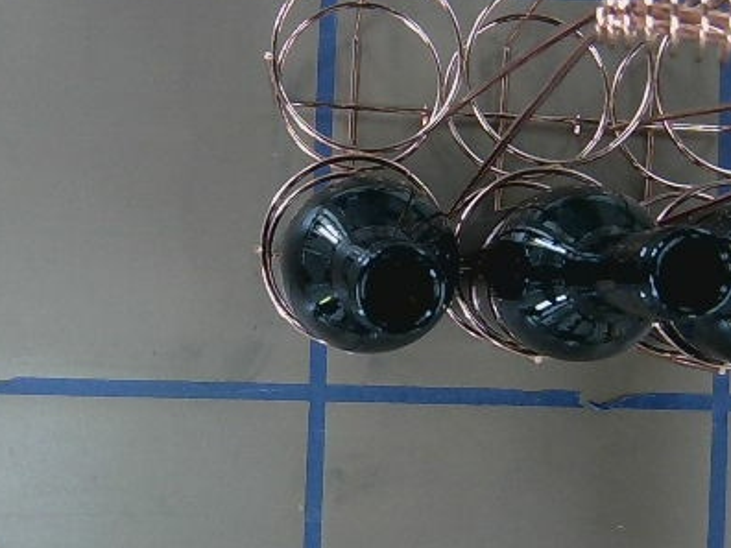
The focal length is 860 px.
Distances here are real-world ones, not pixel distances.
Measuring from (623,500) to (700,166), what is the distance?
202mm

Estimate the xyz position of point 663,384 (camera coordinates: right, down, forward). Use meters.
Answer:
(0.176, 0.065, 0.511)

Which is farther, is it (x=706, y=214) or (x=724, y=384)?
(x=724, y=384)

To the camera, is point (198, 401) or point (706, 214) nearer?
point (706, 214)

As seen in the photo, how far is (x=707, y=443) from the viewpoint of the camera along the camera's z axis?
20.18 inches

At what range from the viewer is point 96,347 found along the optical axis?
0.489 metres

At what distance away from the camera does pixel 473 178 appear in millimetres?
488

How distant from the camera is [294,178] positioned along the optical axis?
1.623 ft

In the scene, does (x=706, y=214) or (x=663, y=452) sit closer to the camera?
(x=706, y=214)

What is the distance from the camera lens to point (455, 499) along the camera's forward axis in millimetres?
501

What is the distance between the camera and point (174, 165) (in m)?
0.494

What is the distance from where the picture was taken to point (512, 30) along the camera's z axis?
50.8 cm

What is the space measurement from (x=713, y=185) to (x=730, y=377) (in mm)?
114

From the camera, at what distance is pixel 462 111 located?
507mm

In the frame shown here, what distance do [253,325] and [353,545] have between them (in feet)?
0.462

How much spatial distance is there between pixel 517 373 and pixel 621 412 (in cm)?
6.6

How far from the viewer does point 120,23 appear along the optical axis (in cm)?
49.4

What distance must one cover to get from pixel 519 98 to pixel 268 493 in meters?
0.273

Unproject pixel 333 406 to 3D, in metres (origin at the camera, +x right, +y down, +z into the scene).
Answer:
(-0.019, 0.077, 0.498)

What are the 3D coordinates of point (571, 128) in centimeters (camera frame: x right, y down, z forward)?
(12.0, -8.5, 50.9)

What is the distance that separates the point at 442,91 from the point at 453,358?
15.6 centimetres
